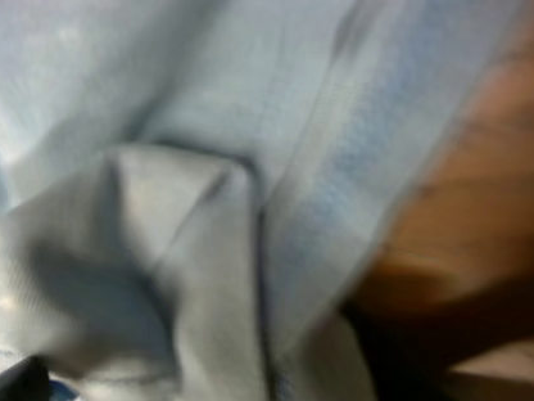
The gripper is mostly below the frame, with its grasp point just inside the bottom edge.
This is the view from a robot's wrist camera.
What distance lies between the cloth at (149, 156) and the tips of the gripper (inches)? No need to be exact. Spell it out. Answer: Two inches.
